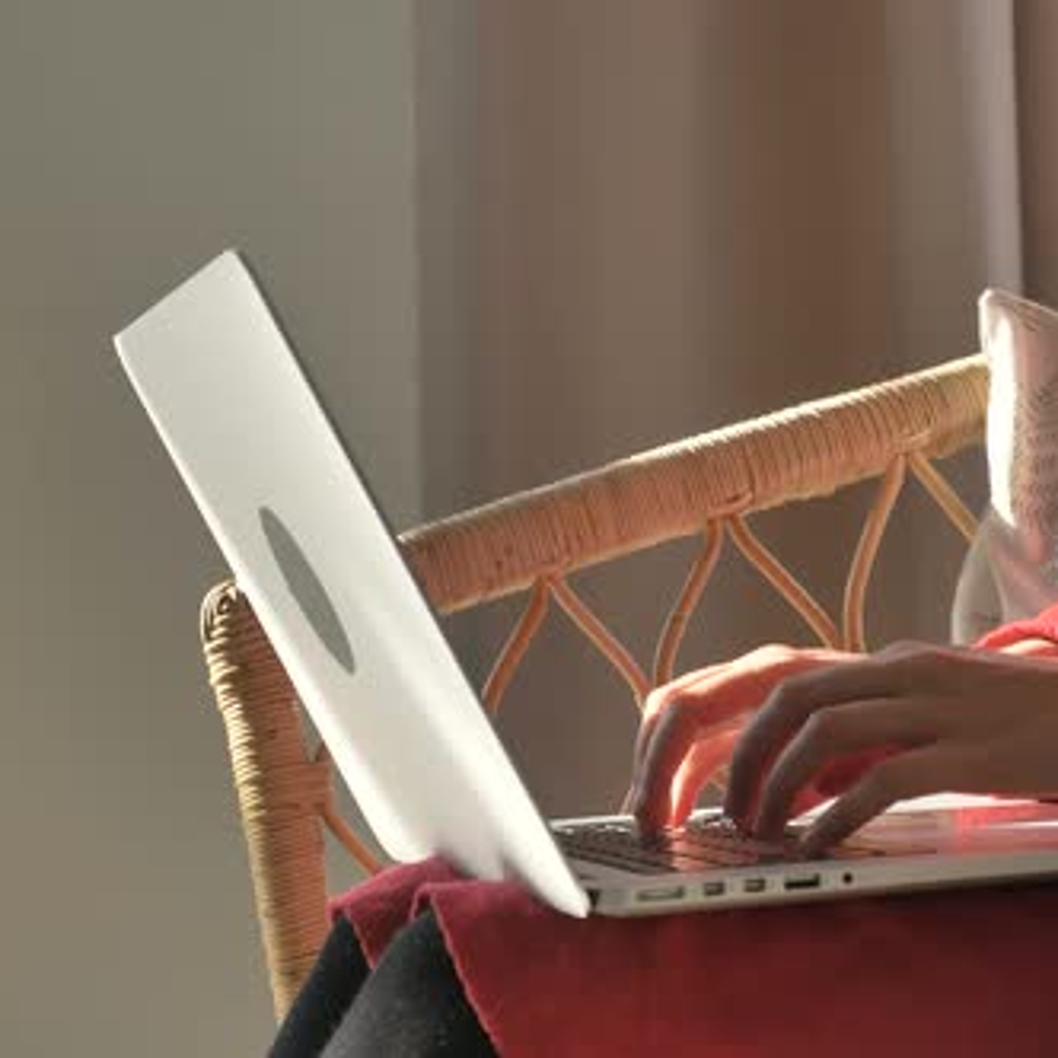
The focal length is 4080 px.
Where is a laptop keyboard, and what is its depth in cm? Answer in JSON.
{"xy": [689, 846], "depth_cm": 139.7}
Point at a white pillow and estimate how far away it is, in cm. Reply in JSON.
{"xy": [1053, 466], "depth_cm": 191.0}
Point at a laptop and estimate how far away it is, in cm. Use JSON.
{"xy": [441, 712], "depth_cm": 128.8}
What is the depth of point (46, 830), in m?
2.333
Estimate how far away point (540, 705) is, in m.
2.382
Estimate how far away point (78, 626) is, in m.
2.334
